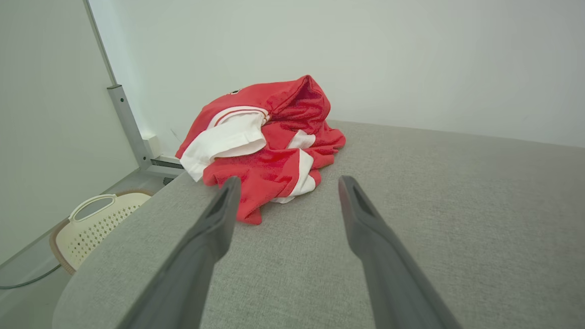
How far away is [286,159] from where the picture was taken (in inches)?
12.42

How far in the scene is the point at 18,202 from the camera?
1.801 feet

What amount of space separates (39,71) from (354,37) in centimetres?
78.3

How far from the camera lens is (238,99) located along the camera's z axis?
1.231 feet

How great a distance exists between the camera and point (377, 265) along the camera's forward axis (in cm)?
7.1

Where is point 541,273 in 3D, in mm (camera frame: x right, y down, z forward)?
(212, 93, 193)

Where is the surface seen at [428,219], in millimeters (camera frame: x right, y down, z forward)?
(142, 57, 249)

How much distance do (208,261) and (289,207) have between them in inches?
8.14

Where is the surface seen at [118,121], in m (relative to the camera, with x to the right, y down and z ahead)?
(-0.572, -0.140, 0.776)

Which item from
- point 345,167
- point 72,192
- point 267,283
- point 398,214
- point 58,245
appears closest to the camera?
point 267,283

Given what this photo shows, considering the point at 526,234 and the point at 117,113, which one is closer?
the point at 526,234

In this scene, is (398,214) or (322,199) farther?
(322,199)

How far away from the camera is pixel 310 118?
37.5cm

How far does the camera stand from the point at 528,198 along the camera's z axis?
0.870 feet

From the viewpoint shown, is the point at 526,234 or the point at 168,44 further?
the point at 168,44

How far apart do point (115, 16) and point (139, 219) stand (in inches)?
31.21

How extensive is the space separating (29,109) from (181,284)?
2.668 feet

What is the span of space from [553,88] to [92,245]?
1163 millimetres

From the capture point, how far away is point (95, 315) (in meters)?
0.202

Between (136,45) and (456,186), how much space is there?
95.9 cm

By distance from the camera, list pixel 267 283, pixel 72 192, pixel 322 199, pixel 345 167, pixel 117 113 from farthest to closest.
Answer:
pixel 117 113, pixel 72 192, pixel 345 167, pixel 322 199, pixel 267 283

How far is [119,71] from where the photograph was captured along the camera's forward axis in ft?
2.562

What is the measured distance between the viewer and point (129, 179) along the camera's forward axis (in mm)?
820
